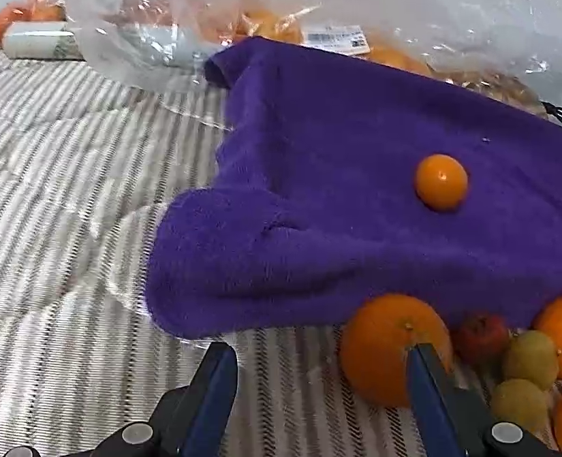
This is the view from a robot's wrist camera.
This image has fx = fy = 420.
Which is nearer to us in this shot, point <355, 253> or point <313, 150>?
point <355, 253>
distance camera point <243, 225>
Measure in metres.
0.137
Which is the far one, point <51, 110> or point <249, 186>?
point <51, 110>
Estimate how far from the lens point <550, 410> is. Measure in metres.
0.147
